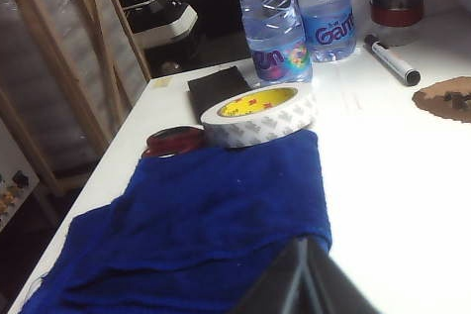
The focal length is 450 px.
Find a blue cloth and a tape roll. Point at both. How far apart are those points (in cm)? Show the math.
Blue cloth: at (194, 238), depth ≈ 31.1 cm
Tape roll: at (257, 113), depth ≈ 40.5 cm
Offset across the image ≈ 9.8 cm
Depth offset = 40.5 - 31.1 = 9.4 cm
Distance = sqrt(offset across the image^2 + depth offset^2) = sqrt(9.8^2 + 9.4^2) = 13.6 cm
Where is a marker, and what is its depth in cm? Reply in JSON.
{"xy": [391, 59], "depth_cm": 50.9}
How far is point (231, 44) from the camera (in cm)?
104.7
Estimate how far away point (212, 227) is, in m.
0.318
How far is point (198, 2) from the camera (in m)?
1.335
